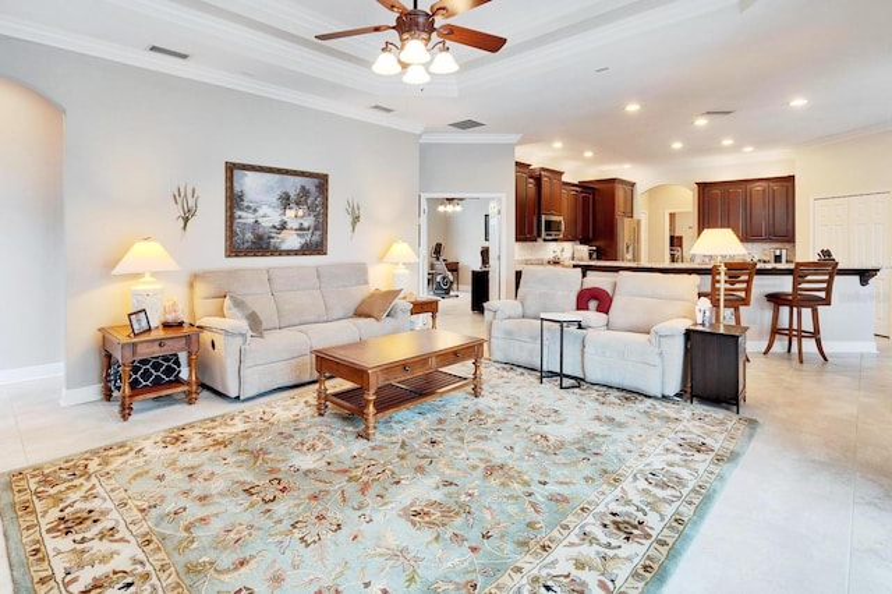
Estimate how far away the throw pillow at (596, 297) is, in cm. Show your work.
Edge pixels: (576, 300), (612, 300)
Physical size ≈ 36.5 cm
Size in pixels = 612 - 576 = 36 px
Focal length ≈ 500 px
Distance from the camera = focal length · physical size / size in pixels = 500 · 36.5 / 36 = 506.9 cm
